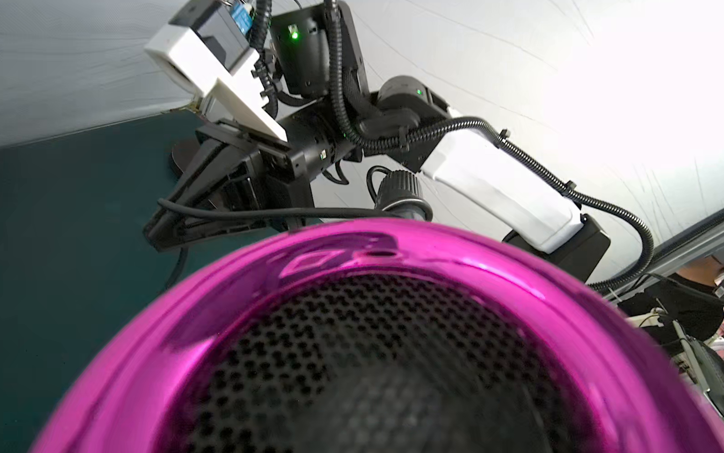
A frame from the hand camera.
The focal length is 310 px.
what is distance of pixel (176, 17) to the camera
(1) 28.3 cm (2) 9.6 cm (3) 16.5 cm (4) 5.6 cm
(3)
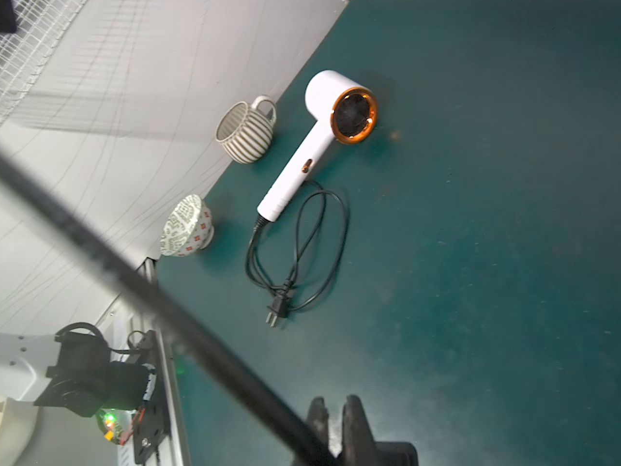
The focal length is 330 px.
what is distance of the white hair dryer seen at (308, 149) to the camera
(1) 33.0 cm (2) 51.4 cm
(2)
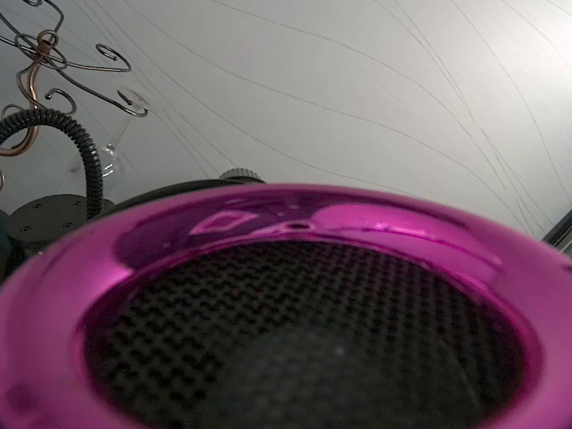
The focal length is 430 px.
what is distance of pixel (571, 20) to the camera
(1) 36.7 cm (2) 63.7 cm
(2)
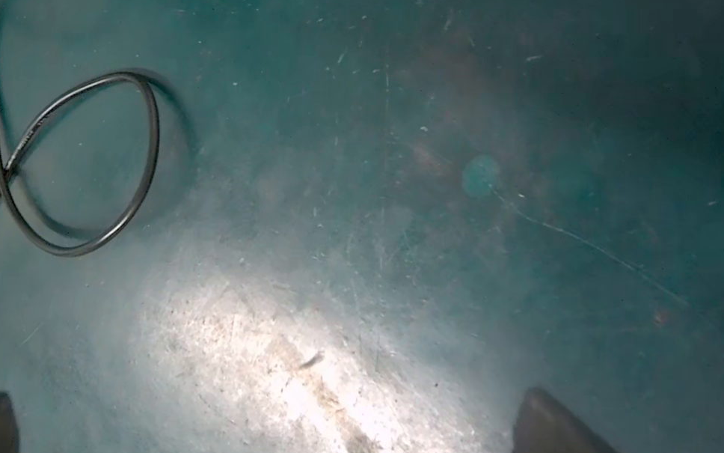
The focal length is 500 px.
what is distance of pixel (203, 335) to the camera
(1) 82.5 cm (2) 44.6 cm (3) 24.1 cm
(3)
